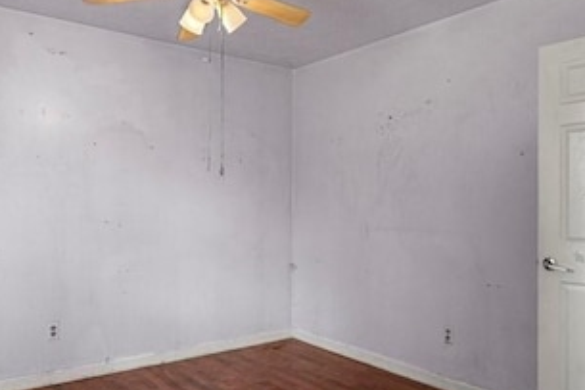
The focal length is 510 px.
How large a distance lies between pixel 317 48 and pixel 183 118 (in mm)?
1329

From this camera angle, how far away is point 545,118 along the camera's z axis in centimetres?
296

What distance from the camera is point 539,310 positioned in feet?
9.74

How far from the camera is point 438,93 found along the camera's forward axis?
3876 millimetres

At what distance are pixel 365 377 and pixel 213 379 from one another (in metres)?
1.17

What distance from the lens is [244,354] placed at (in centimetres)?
454

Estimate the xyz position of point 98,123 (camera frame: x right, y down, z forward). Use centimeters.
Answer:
(-152, -55, 407)

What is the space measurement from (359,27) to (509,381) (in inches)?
109

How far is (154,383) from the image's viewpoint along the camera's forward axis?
3805 mm

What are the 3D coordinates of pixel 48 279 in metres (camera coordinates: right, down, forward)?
(-1.81, 0.64, 3.82)

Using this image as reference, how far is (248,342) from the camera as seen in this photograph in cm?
482

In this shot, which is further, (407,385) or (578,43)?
(407,385)

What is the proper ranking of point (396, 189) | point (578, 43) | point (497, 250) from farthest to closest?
point (396, 189) → point (497, 250) → point (578, 43)

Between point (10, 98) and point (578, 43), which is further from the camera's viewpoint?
point (10, 98)

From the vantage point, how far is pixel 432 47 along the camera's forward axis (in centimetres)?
393

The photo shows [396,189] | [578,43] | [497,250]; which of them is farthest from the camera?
[396,189]

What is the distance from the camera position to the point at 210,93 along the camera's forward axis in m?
4.67

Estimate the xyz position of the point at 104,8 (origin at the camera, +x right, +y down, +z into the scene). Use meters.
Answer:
(-1.32, -1.31, 3.68)

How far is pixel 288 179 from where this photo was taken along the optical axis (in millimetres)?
5219

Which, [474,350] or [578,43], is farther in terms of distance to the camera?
[474,350]

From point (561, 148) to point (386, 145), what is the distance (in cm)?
158

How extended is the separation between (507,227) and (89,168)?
3111mm

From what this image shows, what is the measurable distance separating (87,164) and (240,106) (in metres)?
1.51
